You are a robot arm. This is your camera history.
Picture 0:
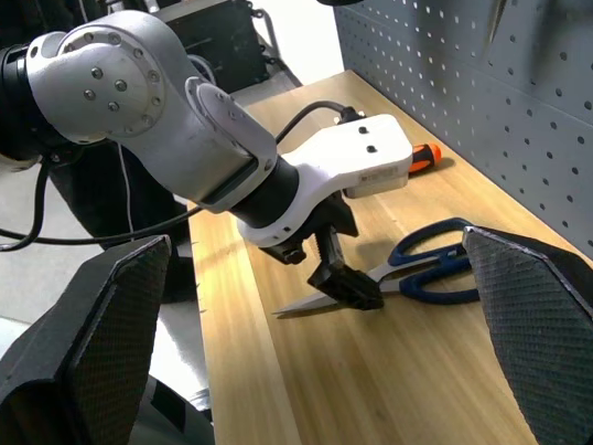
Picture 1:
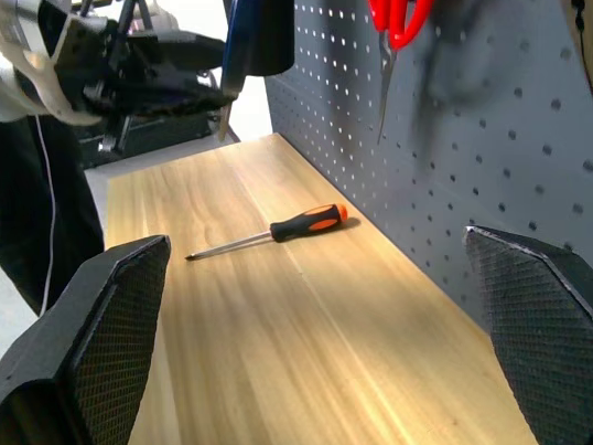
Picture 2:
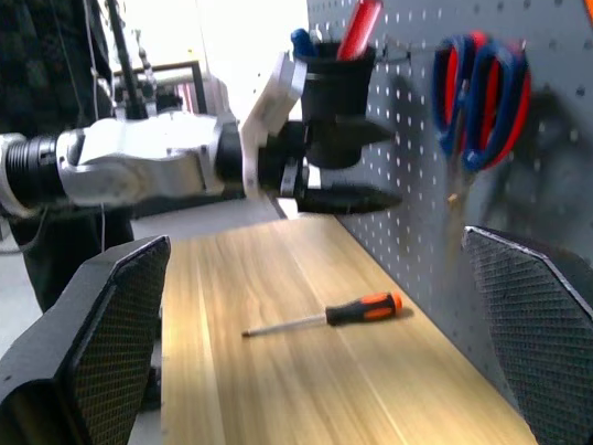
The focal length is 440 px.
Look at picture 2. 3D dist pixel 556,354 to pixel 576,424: 10 millimetres.
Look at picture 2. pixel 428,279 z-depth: 466 millimetres.
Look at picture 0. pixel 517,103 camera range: 335 millimetres.
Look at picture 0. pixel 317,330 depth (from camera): 329 millimetres.
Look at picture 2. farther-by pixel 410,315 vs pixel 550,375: 415 millimetres.
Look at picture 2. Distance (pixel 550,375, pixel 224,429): 347 millimetres.
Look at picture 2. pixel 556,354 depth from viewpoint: 73 millimetres.
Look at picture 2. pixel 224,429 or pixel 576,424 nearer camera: Pixel 576,424.
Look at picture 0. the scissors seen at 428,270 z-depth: 343 millimetres.
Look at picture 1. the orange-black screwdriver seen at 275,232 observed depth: 472 millimetres.
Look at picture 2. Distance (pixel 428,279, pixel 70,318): 439 millimetres.
